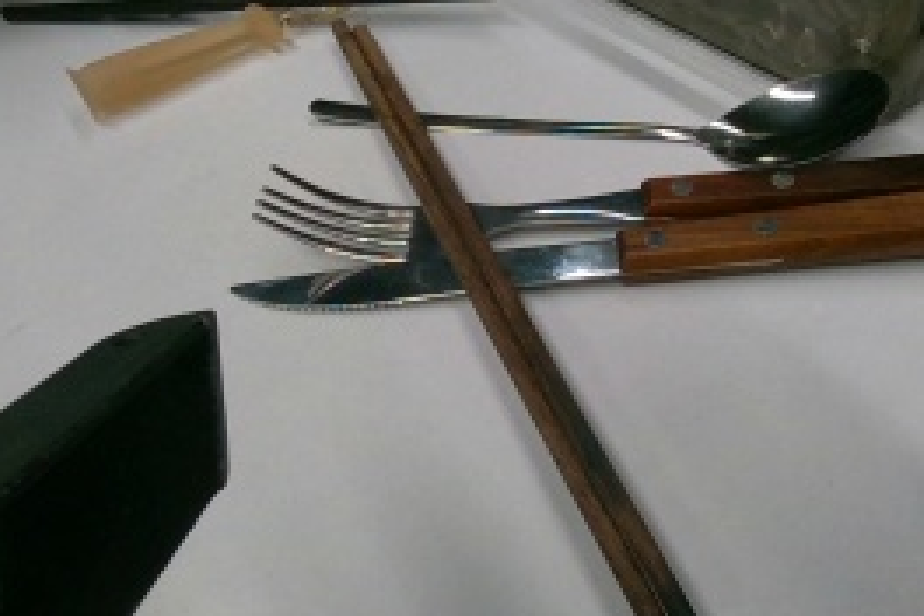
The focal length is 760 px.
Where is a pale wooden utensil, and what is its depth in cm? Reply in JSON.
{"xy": [127, 78], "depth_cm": 27.9}
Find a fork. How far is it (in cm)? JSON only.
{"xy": [369, 232], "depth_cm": 21.9}
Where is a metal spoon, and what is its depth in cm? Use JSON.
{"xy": [813, 113], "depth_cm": 20.9}
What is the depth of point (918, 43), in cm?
20.8
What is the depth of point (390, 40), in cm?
29.6
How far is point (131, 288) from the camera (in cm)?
21.8
